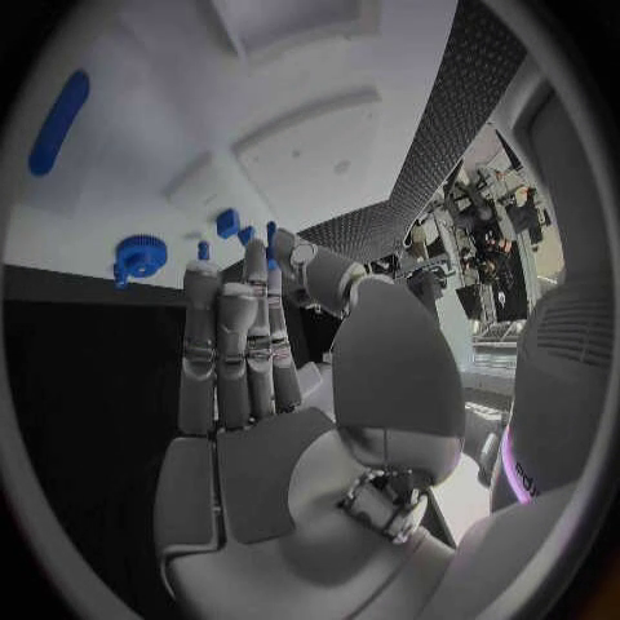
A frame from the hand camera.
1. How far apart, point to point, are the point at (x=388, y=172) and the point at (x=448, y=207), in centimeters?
I get 245.9 centimeters.
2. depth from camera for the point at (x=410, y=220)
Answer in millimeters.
Approximately 332 millimeters.
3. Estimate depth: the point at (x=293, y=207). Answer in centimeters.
Maybe 19.0 centimeters.
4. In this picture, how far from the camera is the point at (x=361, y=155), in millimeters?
The camera is 135 millimeters from the point at (x=361, y=155).
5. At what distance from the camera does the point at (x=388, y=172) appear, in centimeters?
Somewhere near 16.9 centimeters.
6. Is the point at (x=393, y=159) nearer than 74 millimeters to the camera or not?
No.
